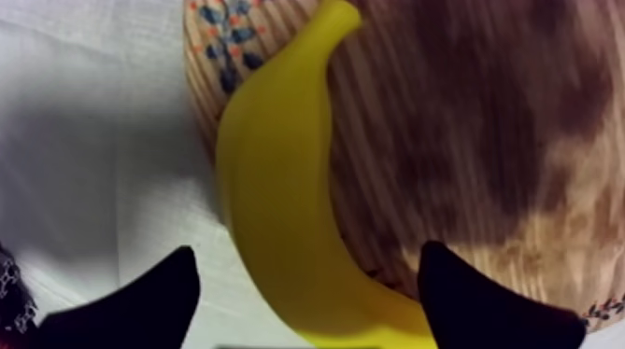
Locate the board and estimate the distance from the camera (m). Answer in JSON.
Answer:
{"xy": [465, 120], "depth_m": 0.114}

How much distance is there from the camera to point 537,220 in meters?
0.131

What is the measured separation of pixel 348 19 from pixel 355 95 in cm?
3.1

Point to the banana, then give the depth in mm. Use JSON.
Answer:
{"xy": [278, 204], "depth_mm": 98}

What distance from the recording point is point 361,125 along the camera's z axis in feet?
0.392

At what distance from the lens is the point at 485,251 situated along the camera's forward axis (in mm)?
142

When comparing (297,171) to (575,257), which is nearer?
(297,171)

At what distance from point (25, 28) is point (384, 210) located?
0.173m

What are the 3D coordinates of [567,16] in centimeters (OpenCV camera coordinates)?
(8.2, -5.2, 8.8)

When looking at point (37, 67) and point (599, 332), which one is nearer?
point (37, 67)

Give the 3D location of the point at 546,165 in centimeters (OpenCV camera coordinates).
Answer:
(8.9, -0.3, 11.8)

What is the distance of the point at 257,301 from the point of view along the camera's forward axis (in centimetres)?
18.6

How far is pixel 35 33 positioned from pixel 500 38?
7.05 inches

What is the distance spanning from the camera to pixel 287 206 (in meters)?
0.099

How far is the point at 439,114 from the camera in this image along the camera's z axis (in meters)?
0.114

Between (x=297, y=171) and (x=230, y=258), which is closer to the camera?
(x=297, y=171)

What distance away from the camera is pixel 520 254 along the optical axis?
141 millimetres

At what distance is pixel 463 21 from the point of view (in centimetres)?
9.7

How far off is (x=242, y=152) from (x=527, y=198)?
0.360ft
